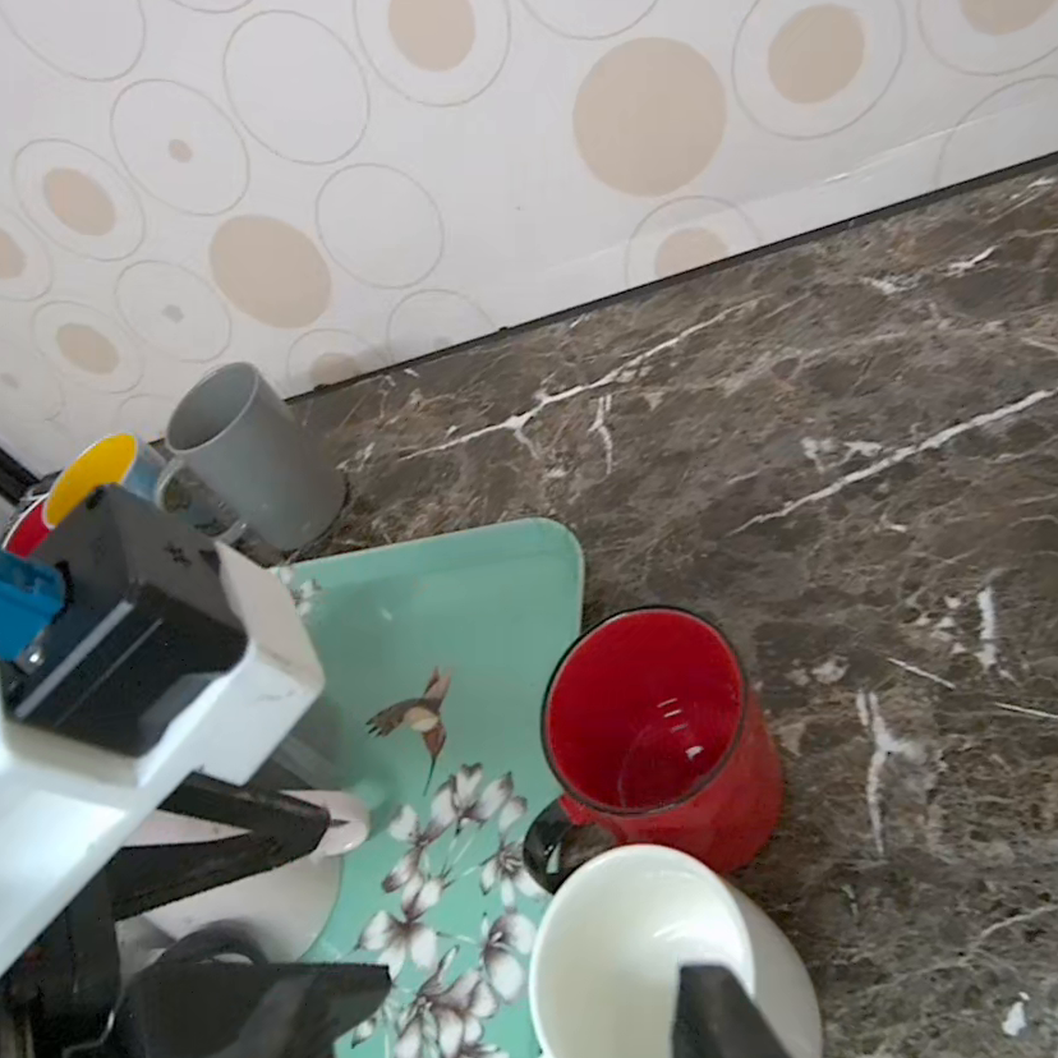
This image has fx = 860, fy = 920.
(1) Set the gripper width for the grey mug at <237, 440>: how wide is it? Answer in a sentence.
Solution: The real-world width of the grey mug at <237, 440> is close to 8.1 centimetres.
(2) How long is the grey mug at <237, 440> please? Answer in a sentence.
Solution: The physical length of the grey mug at <237, 440> comes to roughly 13.6 centimetres.
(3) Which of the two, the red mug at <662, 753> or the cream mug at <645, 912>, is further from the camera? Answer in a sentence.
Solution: In this photo, of the red mug at <662, 753> and the cream mug at <645, 912>, the more distant one is the red mug.
